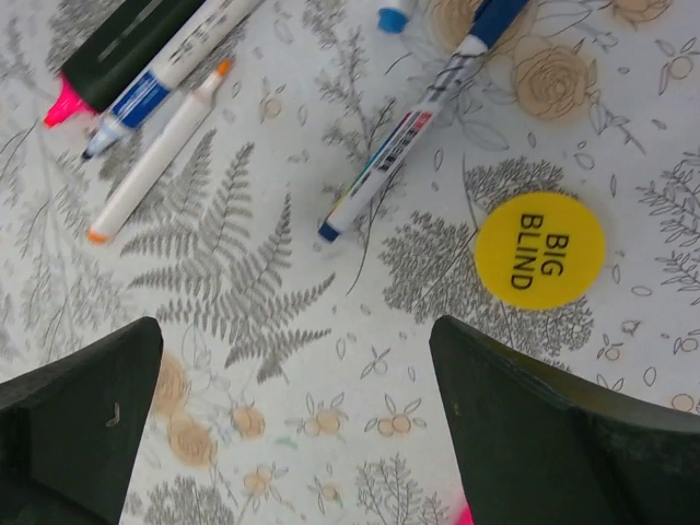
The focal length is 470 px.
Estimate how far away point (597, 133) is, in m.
0.185
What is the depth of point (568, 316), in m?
0.204
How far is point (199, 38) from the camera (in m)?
0.200
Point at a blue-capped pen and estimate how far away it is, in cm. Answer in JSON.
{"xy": [475, 48], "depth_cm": 18.1}
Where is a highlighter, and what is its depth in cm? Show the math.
Position in the image: (130, 37)
Opposite edges: (93, 33), (137, 74)
Apparent size = √((137 - 93)² + (74 - 33)²) = 60 px
True size ≈ 2.7 cm
Depth = focal length · true size / apparent size = 470 · 2.7 / 60 = 21.1 cm
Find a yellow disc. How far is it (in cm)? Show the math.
Position in the image: (539, 254)
Opposite edges: (475, 251), (604, 251)
Apparent size = 604 - 475 = 129 px
True size ≈ 5.0 cm
Depth = focal length · true size / apparent size = 470 · 5.0 / 129 = 18.2 cm
